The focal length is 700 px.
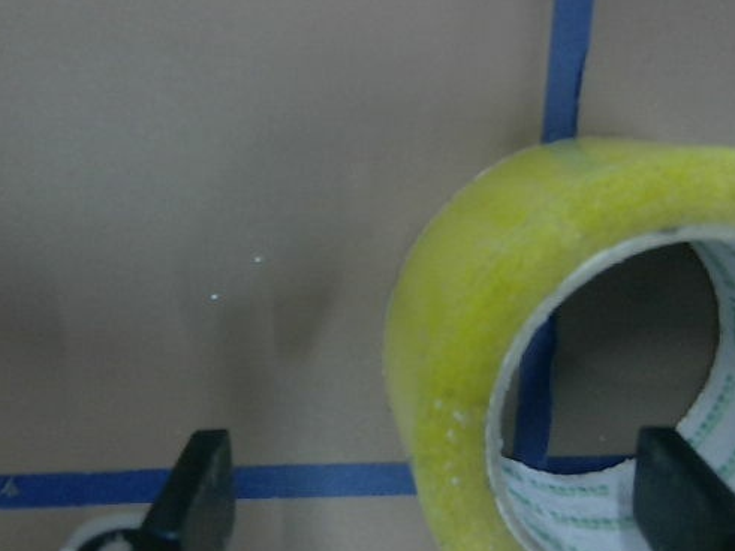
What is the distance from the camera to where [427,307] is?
151 millimetres

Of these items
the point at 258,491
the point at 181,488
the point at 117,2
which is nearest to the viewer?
the point at 181,488

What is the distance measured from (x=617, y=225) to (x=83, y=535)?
15.4 cm

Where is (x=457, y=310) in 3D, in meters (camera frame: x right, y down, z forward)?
(0.018, 0.007, 0.138)

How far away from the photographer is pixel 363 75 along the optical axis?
170mm

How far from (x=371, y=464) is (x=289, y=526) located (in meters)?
0.029

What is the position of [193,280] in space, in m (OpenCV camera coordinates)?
(-0.044, 0.001, 0.178)

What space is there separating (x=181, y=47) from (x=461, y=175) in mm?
74

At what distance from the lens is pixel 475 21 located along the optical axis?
0.169 metres

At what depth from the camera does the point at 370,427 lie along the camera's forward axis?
19.1 cm

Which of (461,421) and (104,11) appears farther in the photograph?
(104,11)

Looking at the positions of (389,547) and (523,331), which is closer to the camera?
(523,331)

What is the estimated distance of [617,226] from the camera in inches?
5.20

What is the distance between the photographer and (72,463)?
18.6 centimetres

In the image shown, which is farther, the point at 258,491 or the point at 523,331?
the point at 258,491

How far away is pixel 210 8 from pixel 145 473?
0.120 meters

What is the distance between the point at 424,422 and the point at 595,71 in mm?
99

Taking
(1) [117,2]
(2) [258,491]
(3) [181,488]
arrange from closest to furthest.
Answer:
(3) [181,488] < (1) [117,2] < (2) [258,491]

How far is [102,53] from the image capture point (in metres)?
0.164

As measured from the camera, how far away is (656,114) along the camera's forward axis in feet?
0.585

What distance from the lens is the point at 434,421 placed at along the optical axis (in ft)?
0.456

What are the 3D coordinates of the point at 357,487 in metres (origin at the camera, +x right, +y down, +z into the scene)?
(-0.003, 0.059, 0.195)

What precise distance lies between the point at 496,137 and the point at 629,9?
0.147ft
